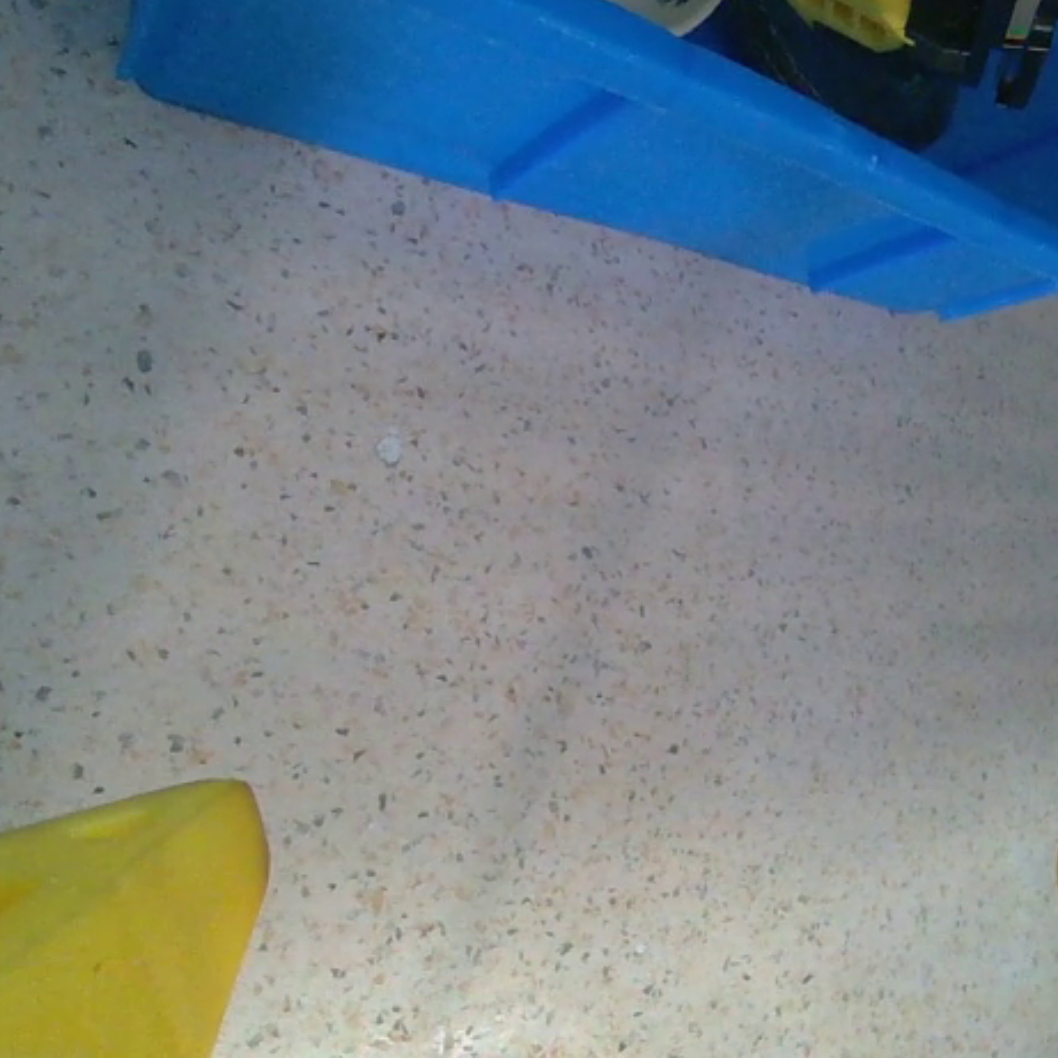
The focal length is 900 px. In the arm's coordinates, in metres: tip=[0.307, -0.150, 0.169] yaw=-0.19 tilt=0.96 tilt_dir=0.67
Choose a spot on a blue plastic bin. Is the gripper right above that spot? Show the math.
Blue plastic bin: at (476, 72)
Going straight down, the gripper lands at: (206, 749)
Offset right in the picture ≈ 0.024 m
Offset up in the picture ≈ 0.152 m
Picture right, in the arm's axes = (cos(yaw), sin(yaw)) = (cos(-0.19), sin(-0.19)) = (0.982, -0.189)
Picture up, in the arm's axes = (-sin(yaw), cos(yaw)) = (0.189, 0.982)
Move = offset right × picture right + offset up × picture up = 0.024 × (0.982, -0.189) + 0.152 × (0.189, 0.982) = (0.052, 0.145) m
Target = tip + move = (0.307, -0.150) + (0.052, 0.145) = (0.359, -0.005) m
Length of the move = √(0.052² + 0.145²) = 0.154 m
Lined up (within 0.02 m)? 0.154 ≥ 0.02, so no
